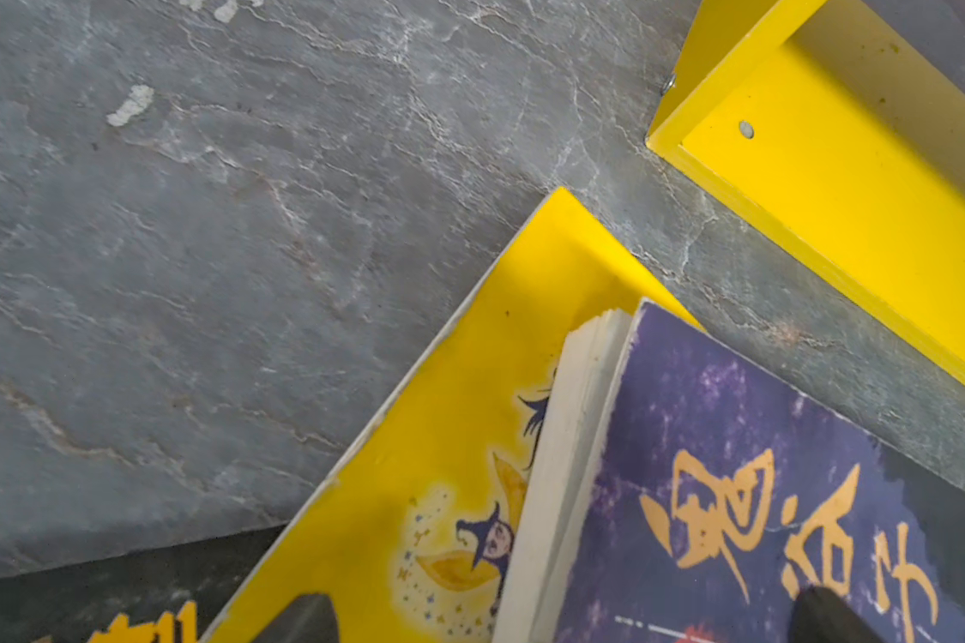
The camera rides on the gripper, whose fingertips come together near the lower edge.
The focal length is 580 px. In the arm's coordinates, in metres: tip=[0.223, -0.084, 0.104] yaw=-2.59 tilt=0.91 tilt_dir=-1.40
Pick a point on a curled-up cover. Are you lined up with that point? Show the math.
Curled-up cover: at (750, 496)
Spot straight below the gripper: (443, 597)
Error right in the picture ≈ 0.076 m
Error up in the picture ≈ 0.022 m
Picture right, in the arm's axes = (cos(yaw), sin(yaw)) = (cos(-2.59), sin(-2.59)) = (-0.852, -0.524)
Picture up, in the arm's axes = (-sin(yaw), cos(yaw)) = (0.524, -0.852)
Move = error right × picture right + error up × picture up = 0.076 × (-0.852, -0.524) + 0.022 × (0.524, -0.852) = (-0.053, -0.059) m
Target = tip + move = (0.223, -0.084) + (-0.053, -0.059) = (0.170, -0.143) m
Length of the move = √((-0.053)² + (-0.059)²) = 0.079 m
Lined up (within 0.02 m)? 0.079 ≥ 0.02, so no
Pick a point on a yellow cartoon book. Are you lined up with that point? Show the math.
Yellow cartoon book: at (395, 539)
Spot straight below the gripper: (443, 597)
Error right in the picture ≈ -0.013 m
Error up in the picture ≈ 0.013 m
Picture right, in the arm's axes = (cos(yaw), sin(yaw)) = (cos(-2.59), sin(-2.59)) = (-0.852, -0.524)
Picture up, in the arm's axes = (-sin(yaw), cos(yaw)) = (0.524, -0.852)
Move = error right × picture right + error up × picture up = -0.013 × (-0.852, -0.524) + 0.013 × (0.524, -0.852) = (0.018, -0.004) m
Target = tip + move = (0.223, -0.084) + (0.018, -0.004) = (0.241, -0.088) m
Length of the move = √(0.018² + (-0.004)²) = 0.018 m
Lined up (within 0.02 m)? 0.018 < 0.02, so yes
